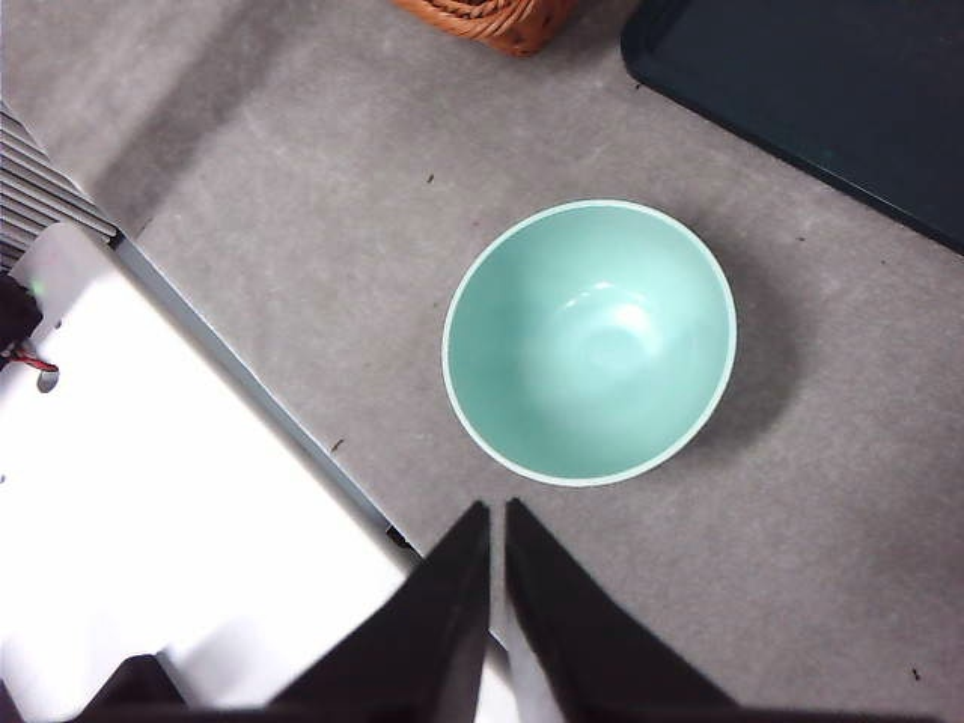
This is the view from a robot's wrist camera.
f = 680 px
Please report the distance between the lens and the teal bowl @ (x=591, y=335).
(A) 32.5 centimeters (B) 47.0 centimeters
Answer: (A)
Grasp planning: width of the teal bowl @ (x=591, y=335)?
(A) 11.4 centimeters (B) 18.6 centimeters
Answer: (A)
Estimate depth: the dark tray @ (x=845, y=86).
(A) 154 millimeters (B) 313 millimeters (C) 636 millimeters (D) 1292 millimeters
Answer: (B)
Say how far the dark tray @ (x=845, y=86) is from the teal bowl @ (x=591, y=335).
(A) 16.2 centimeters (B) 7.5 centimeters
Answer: (A)
